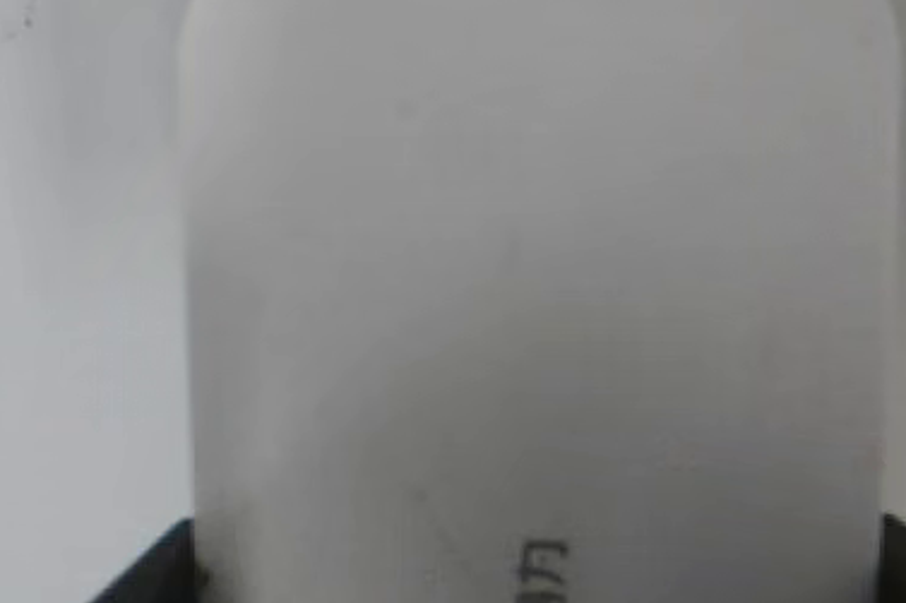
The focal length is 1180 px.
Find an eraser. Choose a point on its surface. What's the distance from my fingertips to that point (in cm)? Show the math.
Where the fingertips would meet: at (534, 597), depth ~ 12.1 cm
Eraser: at (537, 368), depth ~ 10.5 cm
Ahead = object depth - fingertip depth = 10.5 - 12.1 = -1.6 cm
Right of the fingertips ~ 0.0 cm
Down from the fingertips ~ -2.4 cm
Straight-line distance = sqrt(ahead**2 + right**2 + down**2) = sqrt((-1.6)**2 + 0.0**2 + (-2.4)**2) = 2.9 cm
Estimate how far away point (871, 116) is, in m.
0.10
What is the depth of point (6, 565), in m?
0.19
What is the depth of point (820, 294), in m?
0.10
